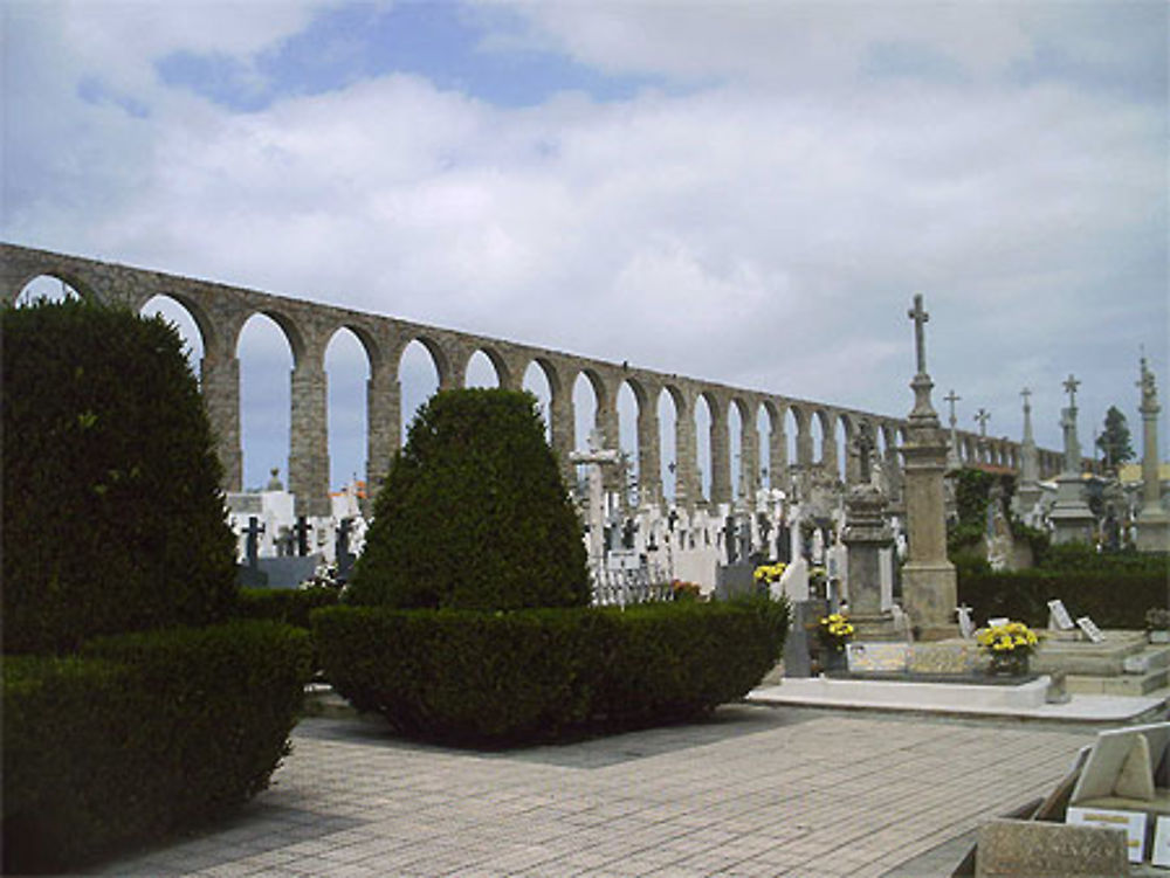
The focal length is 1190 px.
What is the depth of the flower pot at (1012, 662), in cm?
1089.8
